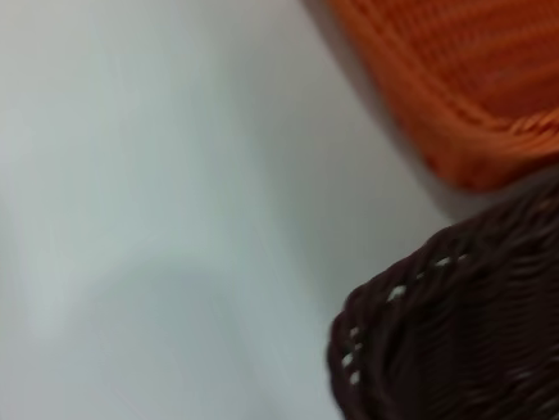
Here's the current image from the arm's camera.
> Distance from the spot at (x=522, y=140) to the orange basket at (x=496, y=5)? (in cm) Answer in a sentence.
My estimate is 16.4 centimeters.
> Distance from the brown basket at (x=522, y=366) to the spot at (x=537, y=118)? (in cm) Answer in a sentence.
My estimate is 10.1 centimeters.
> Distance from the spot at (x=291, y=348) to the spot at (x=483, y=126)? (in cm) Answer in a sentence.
My estimate is 12.4 centimeters.
